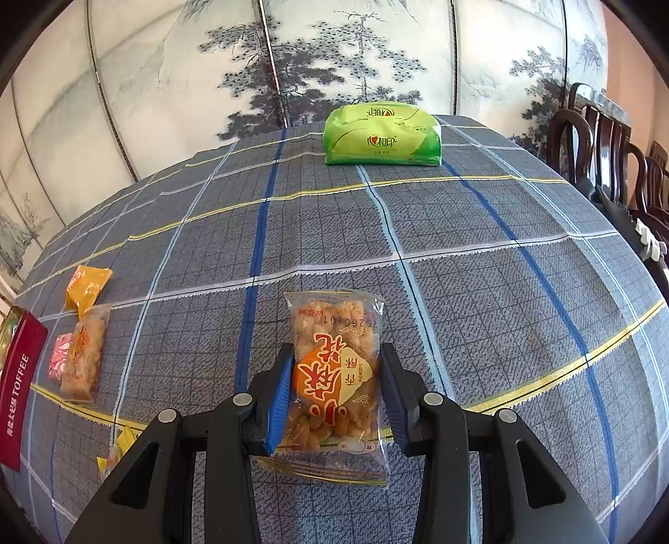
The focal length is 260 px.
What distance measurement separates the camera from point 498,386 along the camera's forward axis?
0.107 meters

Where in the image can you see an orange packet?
(85, 283)

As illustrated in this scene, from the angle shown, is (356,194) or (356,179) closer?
(356,194)

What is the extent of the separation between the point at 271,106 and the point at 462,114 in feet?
1.834

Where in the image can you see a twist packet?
[83, 355]

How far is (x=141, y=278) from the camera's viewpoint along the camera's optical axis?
0.659ft

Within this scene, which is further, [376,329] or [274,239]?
[274,239]

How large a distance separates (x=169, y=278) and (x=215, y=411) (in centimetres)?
17.1

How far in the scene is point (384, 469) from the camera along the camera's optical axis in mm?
92

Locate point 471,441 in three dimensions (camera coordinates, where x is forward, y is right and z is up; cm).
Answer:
(6.2, 4.3, -5.0)

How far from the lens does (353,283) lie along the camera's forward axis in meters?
0.164

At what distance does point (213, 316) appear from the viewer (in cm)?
16.1

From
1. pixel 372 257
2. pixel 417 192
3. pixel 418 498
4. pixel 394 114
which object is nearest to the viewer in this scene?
pixel 418 498

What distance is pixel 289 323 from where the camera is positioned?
150 mm

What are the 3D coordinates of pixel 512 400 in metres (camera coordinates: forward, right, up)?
(0.101, 0.092, -0.060)

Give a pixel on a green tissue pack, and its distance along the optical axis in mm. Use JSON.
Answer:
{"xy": [381, 136], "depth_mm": 245}

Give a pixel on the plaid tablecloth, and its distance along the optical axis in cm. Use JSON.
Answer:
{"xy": [459, 260], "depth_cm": 16.6}

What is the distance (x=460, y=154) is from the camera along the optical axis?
0.288m

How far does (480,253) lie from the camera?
0.168 m

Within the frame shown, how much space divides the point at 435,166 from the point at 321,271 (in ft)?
0.654

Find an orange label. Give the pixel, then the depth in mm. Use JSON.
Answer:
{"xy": [335, 372], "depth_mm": 105}

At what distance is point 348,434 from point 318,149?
345 millimetres
